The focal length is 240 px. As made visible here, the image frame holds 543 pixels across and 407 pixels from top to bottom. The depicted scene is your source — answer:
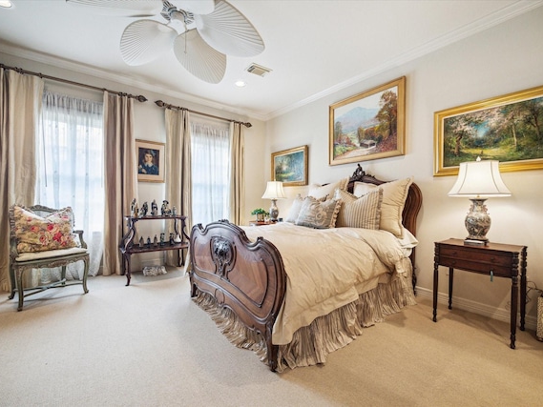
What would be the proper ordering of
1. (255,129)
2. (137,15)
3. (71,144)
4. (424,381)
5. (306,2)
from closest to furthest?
(424,381) → (137,15) → (306,2) → (71,144) → (255,129)

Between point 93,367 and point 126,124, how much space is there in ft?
10.3

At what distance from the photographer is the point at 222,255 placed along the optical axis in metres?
2.09

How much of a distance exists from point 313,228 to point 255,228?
66cm

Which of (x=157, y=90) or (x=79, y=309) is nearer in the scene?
(x=79, y=309)

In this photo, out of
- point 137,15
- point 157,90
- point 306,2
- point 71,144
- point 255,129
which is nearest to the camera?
point 137,15

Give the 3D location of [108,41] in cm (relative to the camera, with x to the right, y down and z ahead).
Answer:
(-187, -185, 265)

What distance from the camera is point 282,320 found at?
4.87ft

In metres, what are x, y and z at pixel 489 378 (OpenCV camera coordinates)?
(1.34, 1.08, 1.54)

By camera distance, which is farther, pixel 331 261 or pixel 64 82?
pixel 64 82

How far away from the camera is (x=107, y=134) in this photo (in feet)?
11.0

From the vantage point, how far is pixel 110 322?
6.82 ft

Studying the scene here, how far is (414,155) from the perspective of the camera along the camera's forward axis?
293 centimetres

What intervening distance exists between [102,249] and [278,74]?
354cm

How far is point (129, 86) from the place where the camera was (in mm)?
3579

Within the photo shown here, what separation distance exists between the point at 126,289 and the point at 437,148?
3.97 metres

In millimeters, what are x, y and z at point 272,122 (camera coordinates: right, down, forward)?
(4, -1718, 5075)

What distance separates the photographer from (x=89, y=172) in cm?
327

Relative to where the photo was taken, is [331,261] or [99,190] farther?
[99,190]

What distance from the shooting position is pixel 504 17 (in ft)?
7.55

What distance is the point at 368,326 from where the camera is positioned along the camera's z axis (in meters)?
2.14

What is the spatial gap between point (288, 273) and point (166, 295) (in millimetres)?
1859

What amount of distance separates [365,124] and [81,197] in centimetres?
409
